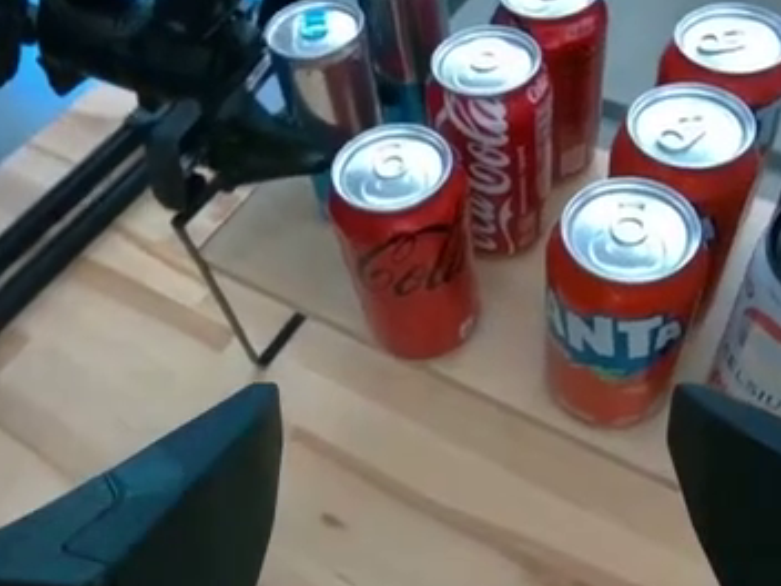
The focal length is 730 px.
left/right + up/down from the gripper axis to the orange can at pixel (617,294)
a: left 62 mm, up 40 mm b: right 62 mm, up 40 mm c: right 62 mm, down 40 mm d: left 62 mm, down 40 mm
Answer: c
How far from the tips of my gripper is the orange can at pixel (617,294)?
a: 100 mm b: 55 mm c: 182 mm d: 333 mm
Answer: c
